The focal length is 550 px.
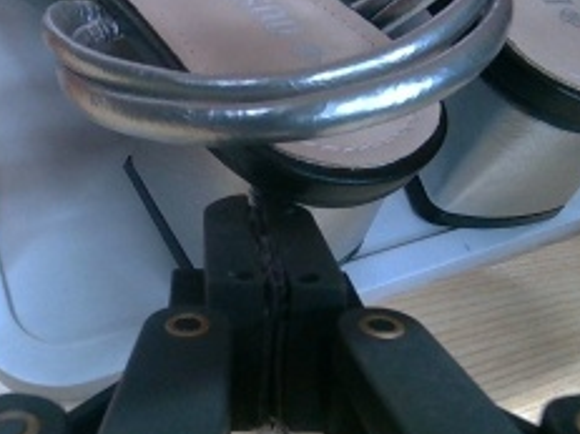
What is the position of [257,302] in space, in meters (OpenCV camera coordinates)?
(-0.005, 0.013, 0.081)

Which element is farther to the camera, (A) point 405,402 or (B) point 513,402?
(B) point 513,402

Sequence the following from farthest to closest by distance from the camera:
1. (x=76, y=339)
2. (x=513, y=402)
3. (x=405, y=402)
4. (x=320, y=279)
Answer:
1. (x=513, y=402)
2. (x=76, y=339)
3. (x=320, y=279)
4. (x=405, y=402)

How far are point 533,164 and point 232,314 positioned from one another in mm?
103

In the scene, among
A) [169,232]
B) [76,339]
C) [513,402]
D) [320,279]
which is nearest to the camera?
[320,279]

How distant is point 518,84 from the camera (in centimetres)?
13.4

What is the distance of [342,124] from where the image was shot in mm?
79

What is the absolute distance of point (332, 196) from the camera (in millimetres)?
90

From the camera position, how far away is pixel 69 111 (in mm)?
150

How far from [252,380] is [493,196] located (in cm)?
10.4

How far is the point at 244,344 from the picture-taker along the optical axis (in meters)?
0.082

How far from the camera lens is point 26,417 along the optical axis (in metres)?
0.057

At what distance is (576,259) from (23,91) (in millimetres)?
184

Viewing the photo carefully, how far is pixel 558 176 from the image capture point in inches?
6.19

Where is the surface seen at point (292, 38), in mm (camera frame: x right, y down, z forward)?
(0, -31, 97)

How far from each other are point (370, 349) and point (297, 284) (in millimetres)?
15

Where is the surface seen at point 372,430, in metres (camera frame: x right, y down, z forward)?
(0.010, 0.026, 0.066)

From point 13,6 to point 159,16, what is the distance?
0.319ft

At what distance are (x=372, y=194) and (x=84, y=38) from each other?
0.181ft

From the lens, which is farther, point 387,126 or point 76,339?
point 76,339

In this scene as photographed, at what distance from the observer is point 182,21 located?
9.5 centimetres

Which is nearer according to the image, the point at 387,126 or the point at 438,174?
the point at 387,126

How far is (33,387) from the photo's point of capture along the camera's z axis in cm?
11.0
